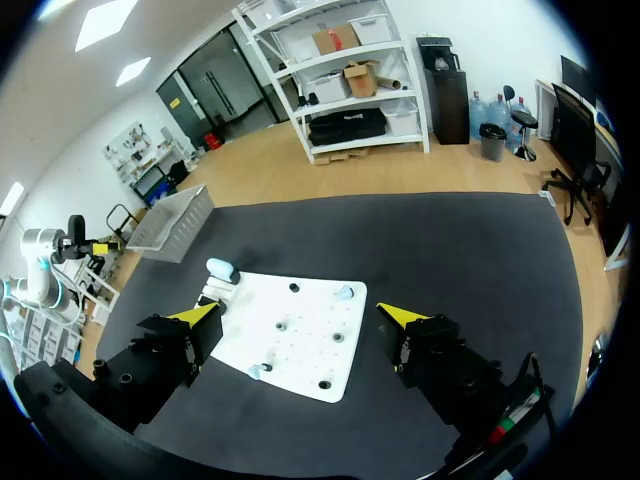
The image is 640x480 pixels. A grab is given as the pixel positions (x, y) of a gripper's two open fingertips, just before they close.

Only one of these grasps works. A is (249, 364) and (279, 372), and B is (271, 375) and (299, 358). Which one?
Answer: A

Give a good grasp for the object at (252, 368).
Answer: [[261, 353], [264, 392]]

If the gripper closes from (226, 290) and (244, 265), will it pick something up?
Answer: Yes

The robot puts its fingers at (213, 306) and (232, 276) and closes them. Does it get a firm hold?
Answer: No

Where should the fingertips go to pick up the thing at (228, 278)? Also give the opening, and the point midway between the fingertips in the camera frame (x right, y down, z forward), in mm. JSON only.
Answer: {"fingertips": [[216, 289], [235, 260]], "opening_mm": 63, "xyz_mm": [-142, 72, 352]}

